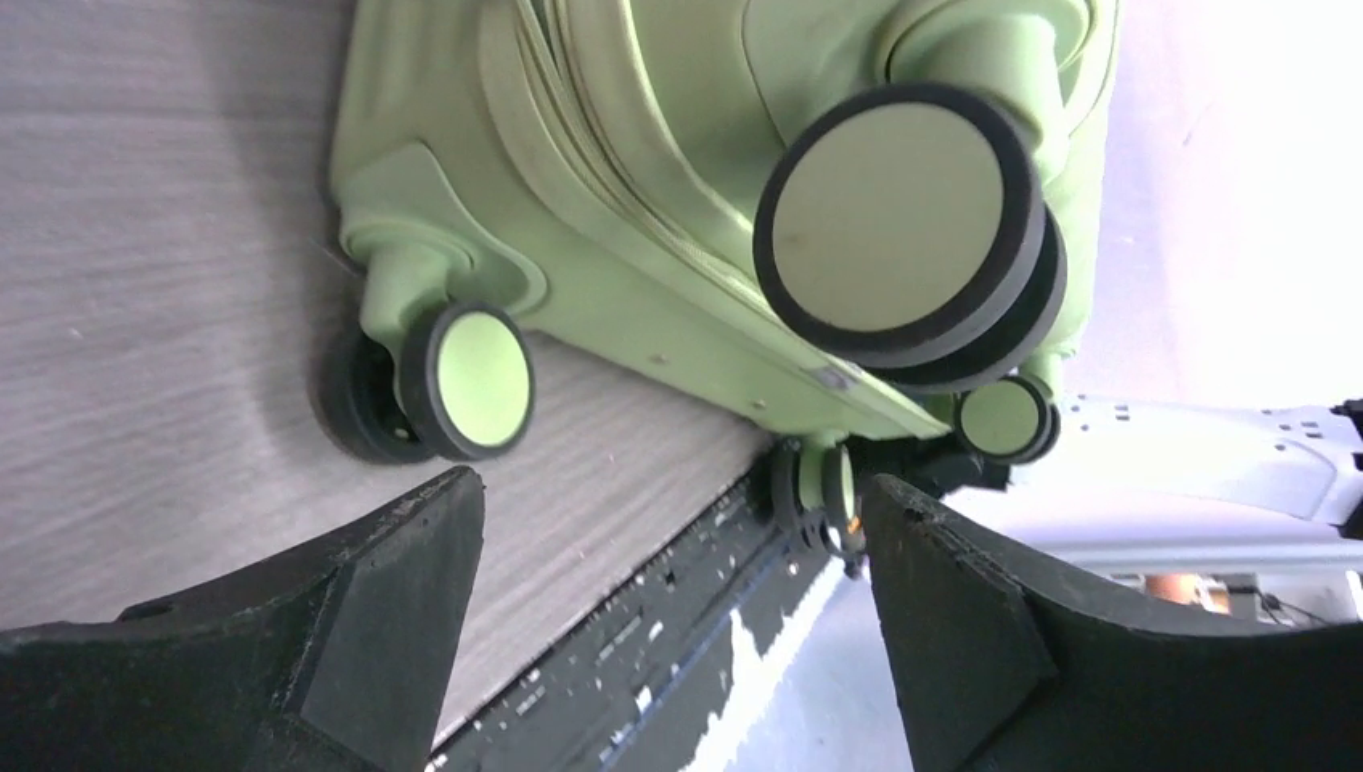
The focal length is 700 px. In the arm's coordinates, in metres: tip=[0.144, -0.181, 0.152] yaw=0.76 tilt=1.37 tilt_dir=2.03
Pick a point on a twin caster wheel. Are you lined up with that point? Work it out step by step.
Twin caster wheel: pixel (442, 402)
Spot straight below the gripper: (313, 526)
Gap right in the picture ≈ 0.007 m
Gap up in the picture ≈ 0.035 m
Picture right, in the arm's axes = (cos(yaw), sin(yaw)) = (cos(0.76), sin(0.76)) = (0.725, 0.689)
Picture up, in the arm's axes = (-sin(yaw), cos(yaw)) = (-0.689, 0.725)
Move = gap right × picture right + gap up × picture up = 0.007 × (0.725, 0.689) + 0.035 × (-0.689, 0.725) = (-0.019, 0.030) m
Target = tip + move = (0.144, -0.181) + (-0.019, 0.030) = (0.125, -0.151) m
Length of the move = √((-0.019)² + 0.030²) = 0.036 m
Lined up (within 0.02 m)? 0.036 ≥ 0.02, so no
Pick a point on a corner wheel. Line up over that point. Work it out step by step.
Corner wheel: pixel (900, 209)
Spot straight below the gripper: (313, 526)
Gap right in the picture ≈ -0.005 m (measured parallel to the ground, though from here the point appears right of the landing spot)
Gap up in the picture ≈ 0.042 m
Picture right, in the arm's axes = (cos(yaw), sin(yaw)) = (cos(0.76), sin(0.76)) = (0.725, 0.689)
Picture up, in the arm's axes = (-sin(yaw), cos(yaw)) = (-0.689, 0.725)
Move = gap right × picture right + gap up × picture up = -0.005 × (0.725, 0.689) + 0.042 × (-0.689, 0.725) = (-0.033, 0.027) m
Target = tip + move = (0.144, -0.181) + (-0.033, 0.027) = (0.111, -0.154) m
Length of the move = √((-0.033)² + 0.027²) = 0.043 m
Lined up before moving (within 0.02 m)? 0.043 ≥ 0.02, so no
